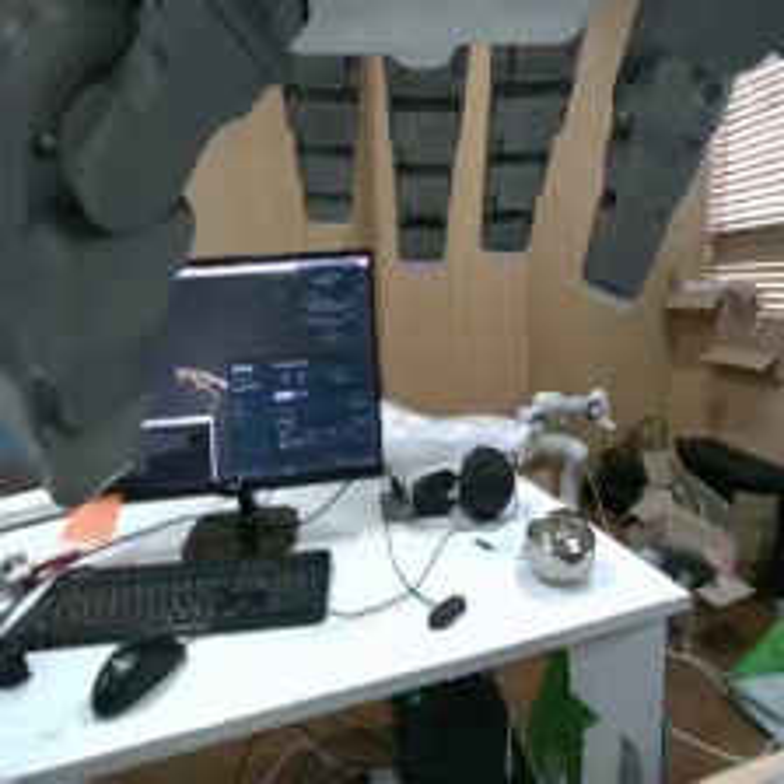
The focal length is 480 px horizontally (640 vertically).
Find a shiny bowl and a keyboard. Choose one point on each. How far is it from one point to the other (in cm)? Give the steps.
Shiny bowl: pixel (561, 547), depth ~ 75.2 cm
Keyboard: pixel (173, 596), depth ~ 72.5 cm
Difference in the image plane ~ 60.1 cm
Depth difference = 75.2 - 72.5 = 2.7 cm
Total distance = sqrt(difference in the image plane**2 + depth difference**2) = sqrt(60.1**2 + 2.7**2) = 60.2 cm
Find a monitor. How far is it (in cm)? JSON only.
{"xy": [264, 369], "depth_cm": 89.3}
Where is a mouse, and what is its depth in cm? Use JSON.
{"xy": [138, 673], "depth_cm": 56.2}
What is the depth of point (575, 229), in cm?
305.4
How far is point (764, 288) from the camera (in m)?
2.723
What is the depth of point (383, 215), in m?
2.452
